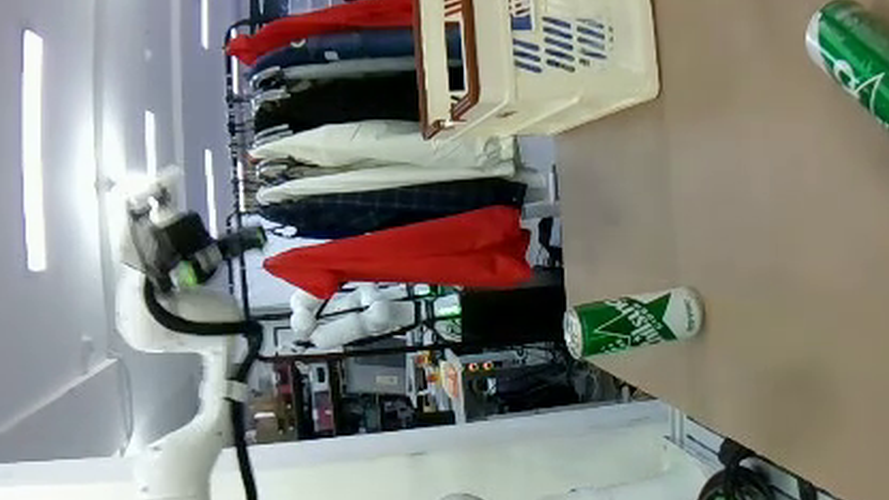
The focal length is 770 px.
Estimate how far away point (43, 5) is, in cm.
303.6
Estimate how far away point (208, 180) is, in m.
6.062
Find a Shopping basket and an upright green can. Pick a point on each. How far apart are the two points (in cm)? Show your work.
Shopping basket: at (539, 7), depth ≈ 74.6 cm
Upright green can: at (629, 323), depth ≈ 73.1 cm
Gap across the image ≈ 33.3 cm
Depth gap = 74.6 - 73.1 = 1.5 cm
Straight-line distance = sqrt(gap across the image^2 + depth gap^2) = sqrt(33.3^2 + 1.5^2) = 33.3 cm
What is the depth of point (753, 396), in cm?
67.0
